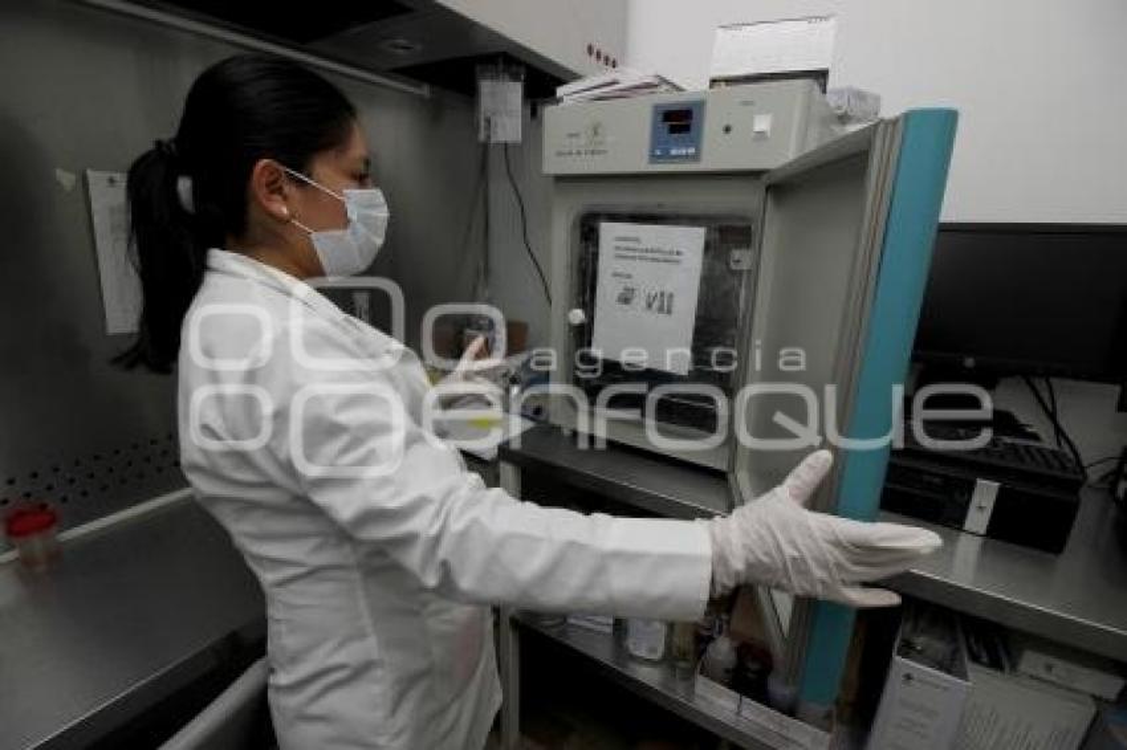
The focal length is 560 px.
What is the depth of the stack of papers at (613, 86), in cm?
100.2
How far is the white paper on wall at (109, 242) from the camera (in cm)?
102.6
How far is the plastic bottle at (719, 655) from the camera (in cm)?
116.1
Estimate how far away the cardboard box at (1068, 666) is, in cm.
81.4
